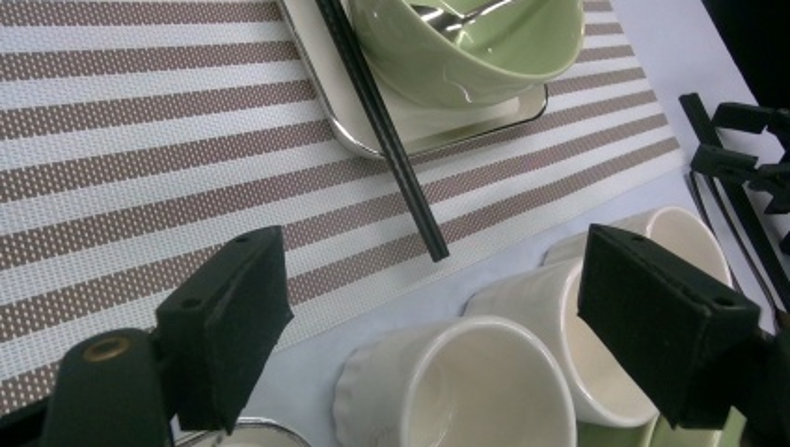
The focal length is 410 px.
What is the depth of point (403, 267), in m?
0.196
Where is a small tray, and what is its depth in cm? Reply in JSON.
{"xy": [431, 127], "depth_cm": 22.4}
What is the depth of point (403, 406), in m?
0.107
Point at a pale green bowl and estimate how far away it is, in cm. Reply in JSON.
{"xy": [515, 51], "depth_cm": 23.1}
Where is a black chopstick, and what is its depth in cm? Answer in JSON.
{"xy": [429, 230], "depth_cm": 18.1}
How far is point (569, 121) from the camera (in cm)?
28.7
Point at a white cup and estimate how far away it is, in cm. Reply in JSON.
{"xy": [457, 384], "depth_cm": 17.4}
